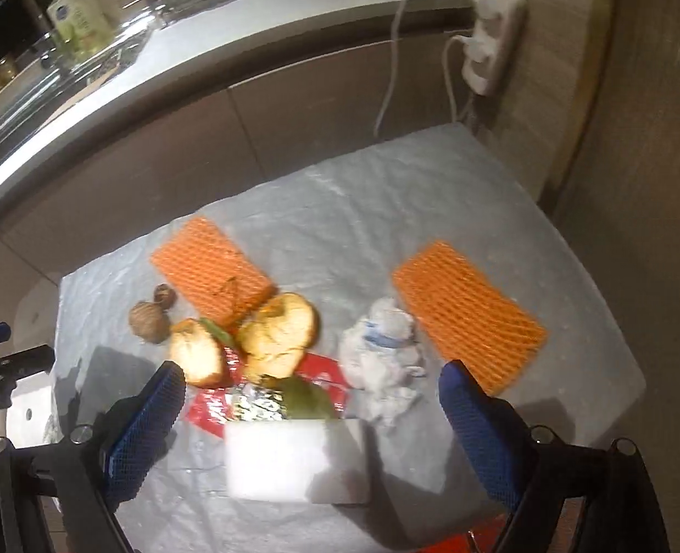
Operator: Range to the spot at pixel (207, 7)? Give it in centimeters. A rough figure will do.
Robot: Approx. 45 centimeters.
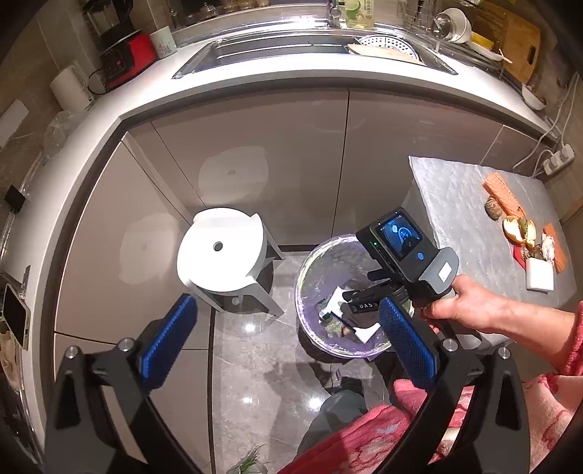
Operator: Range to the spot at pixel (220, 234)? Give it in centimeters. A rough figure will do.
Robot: Approx. 69 centimeters.
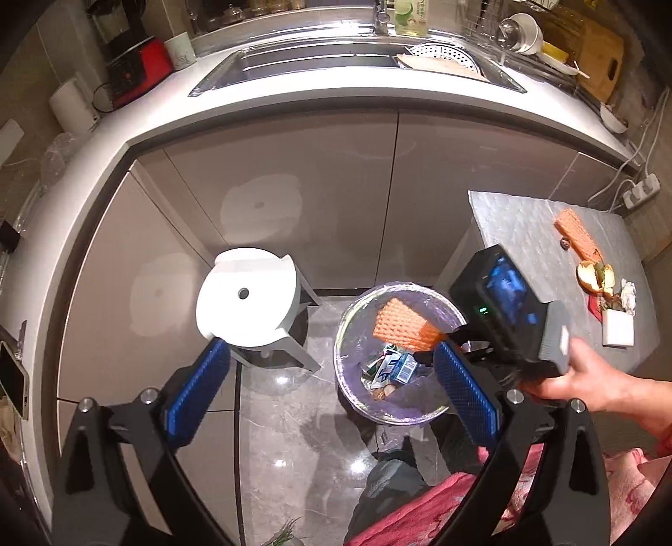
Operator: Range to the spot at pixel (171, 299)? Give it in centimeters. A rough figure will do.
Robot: Approx. 55 centimeters.
